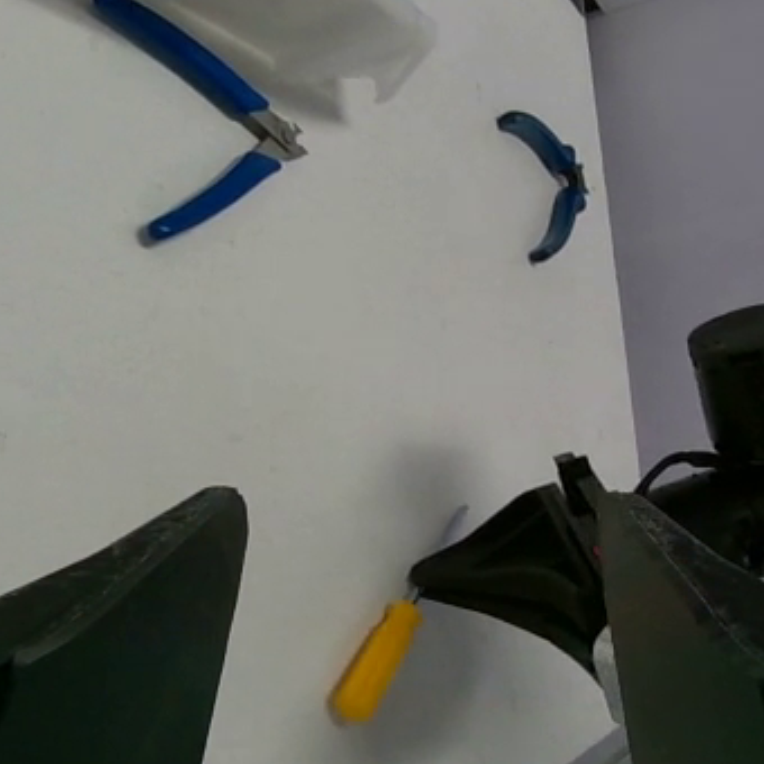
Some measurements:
Query: What lateral offset do the fingertips have to make up to be aligned with the yellow handle at pixel [369, 672]? Report lengths in m.
Result: 0.032 m to the left.
Query: In image terms, is the blue pliers at pixel [131, 19] left of the end effector?
Result: Yes.
Query: Give the depth of the yellow handle at pixel [369, 672] relative to the camera. Report lengths in m.
Result: Around 0.402 m.
Query: Depth estimate for the blue pliers at pixel [131, 19], please. Report lengths in m.
Result: Around 0.326 m.
